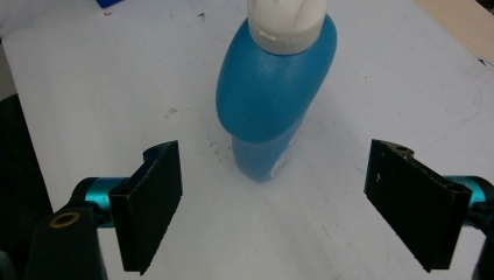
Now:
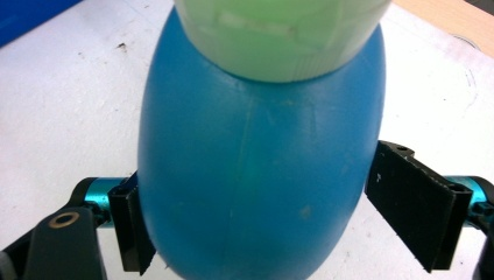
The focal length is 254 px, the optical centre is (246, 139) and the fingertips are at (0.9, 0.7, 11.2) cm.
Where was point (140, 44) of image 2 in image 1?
[215, 17]
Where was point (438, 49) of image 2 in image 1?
[459, 68]
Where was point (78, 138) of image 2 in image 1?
[160, 77]
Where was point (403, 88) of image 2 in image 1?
[414, 93]
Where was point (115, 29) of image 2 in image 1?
[199, 1]
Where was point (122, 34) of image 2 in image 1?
[204, 6]
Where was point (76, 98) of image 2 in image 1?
[163, 48]
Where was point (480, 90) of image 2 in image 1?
[482, 110]
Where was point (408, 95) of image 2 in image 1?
[416, 100]
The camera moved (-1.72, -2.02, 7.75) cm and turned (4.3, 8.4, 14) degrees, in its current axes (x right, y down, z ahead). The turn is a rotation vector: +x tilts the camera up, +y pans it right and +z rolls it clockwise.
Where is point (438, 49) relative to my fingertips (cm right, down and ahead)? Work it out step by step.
Same point in image 1: (459, 68)
Lens distortion: small
Without the rotation = (459, 68) rotated by (-4.3, -8.4, -14) degrees = (381, 55)
Shift in x = 381 − 438 = -57 px
Pixels from centre = 381 − 246 = 135 px
Depth = (focal length × move right − pixels from centre × move ahead) ÷ shift = (254 × (-1.72) − 135 × 7.75) ÷ (-57) = (-436.88 − 1046.25) ÷ (-57) = -1483.13 ÷ (-57) = 26.0 cm
Right of the camera ≈ 19.9 cm
Down from the camera ≈ -9.4 cm
From the fingertips = (right, down, depth) − fingertips = (19.9, -9.4, 26.0) − (0.9, 0.7, 11.2) = (19.0, -10.1, 14.8) cm
Would the fingertips close on that exact spot? no
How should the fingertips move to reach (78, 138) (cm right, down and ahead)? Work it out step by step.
Same point in image 1: (160, 77)
Lens distortion: small
Without the rotation = (160, 77) rotated by (-4.3, -8.4, -14) degrees = (107, 122)
Shift in x = 107 − 78 = 29 px
Pixels from centre = 107 − 246 = -139 px
Depth = (focal length × move right − pixels from centre × move ahead) ÷ shift = (254 × (-1.72) − (-139) × 7.75) ÷ 29 = (-436.88 − (-1077.25)) ÷ 29 = 640.37 ÷ 29 = 22.1 cm
Right of the camera = (x − centre x) × depth ÷ focal length = (78 − 246) × 22.1 ÷ 254 = -14.6 cm
Down from the camera = (y − centre y) × depth ÷ focal length = (138 − 139) × 22.1 ÷ 254 = -0.1 cm
From the fingertips = (right, down, depth) − fingertips = (-14.6, -0.1, 22.1) − (0.9, 0.7, 11.2) = (-15.5, -0.8, 10.9) cm
Would the fingertips close on that exact spot? no
